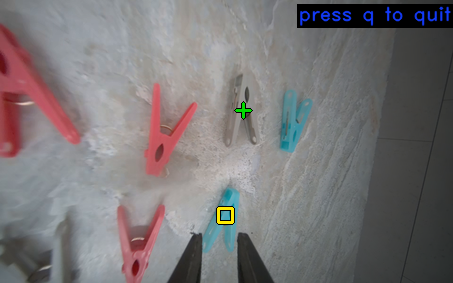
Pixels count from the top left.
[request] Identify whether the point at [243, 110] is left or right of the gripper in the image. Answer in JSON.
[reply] {"estimate": "right"}
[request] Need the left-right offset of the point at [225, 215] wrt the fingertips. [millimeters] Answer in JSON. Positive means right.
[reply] {"right_mm": 4}
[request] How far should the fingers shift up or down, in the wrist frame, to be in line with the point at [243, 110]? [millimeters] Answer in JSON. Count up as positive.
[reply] {"up_mm": 57}
